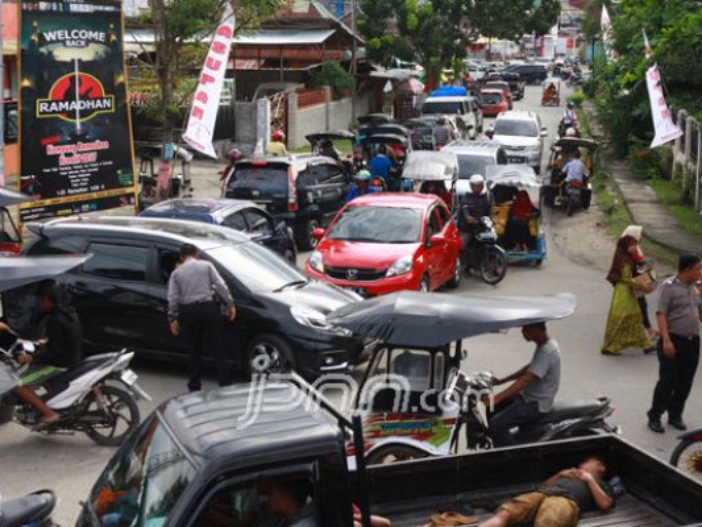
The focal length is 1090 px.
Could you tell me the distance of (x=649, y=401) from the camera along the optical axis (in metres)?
11.4

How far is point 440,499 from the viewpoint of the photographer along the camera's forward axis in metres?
7.07

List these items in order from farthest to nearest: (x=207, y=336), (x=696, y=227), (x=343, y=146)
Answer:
1. (x=343, y=146)
2. (x=696, y=227)
3. (x=207, y=336)

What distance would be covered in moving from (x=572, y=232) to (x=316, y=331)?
12.9 meters

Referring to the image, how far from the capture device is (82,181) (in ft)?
63.0

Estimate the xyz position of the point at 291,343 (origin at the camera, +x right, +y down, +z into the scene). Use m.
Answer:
(-0.62, 0.83, 11.46)

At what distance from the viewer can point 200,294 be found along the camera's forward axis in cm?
1087

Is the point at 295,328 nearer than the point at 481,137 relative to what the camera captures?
Yes

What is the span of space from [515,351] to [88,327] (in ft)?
16.7

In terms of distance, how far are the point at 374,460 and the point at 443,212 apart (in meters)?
9.12

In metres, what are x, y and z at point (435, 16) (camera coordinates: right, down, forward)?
(3.64, -10.65, 47.08)

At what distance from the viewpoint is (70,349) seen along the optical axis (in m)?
9.73

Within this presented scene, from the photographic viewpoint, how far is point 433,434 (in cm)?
823

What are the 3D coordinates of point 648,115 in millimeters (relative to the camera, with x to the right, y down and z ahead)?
(8775, -4368, 32095)

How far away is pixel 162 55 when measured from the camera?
77.7 ft

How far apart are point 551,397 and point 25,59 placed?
484 inches

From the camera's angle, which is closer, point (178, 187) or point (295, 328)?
point (295, 328)

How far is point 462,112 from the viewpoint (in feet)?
136

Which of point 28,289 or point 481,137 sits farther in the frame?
point 481,137

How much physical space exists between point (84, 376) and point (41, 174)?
966cm

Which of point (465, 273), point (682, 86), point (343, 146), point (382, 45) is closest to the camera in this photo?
point (465, 273)

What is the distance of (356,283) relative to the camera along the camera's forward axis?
14.8 m

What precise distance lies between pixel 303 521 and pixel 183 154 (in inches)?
796
